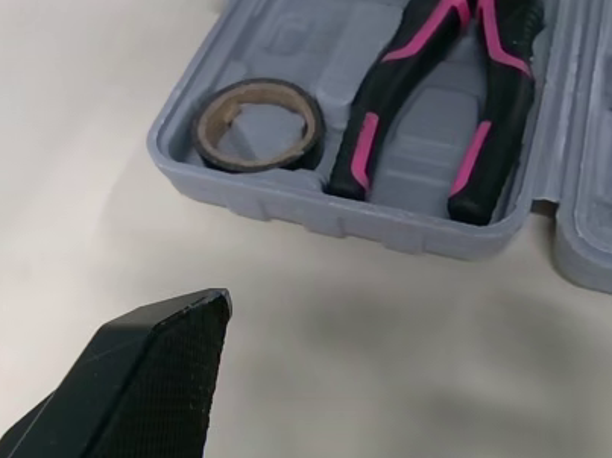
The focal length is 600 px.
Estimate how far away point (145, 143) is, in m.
0.204
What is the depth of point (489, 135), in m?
0.184
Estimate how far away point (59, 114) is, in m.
0.211
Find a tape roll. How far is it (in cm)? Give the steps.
Position in the image: (217, 112)
Edge pixels: (193, 125), (324, 125)
Apparent size = 324 - 193 = 131 px
True size: about 4.2 cm
Depth = focal length * true size / apparent size = 600 * 4.2 / 131 = 19.2 cm
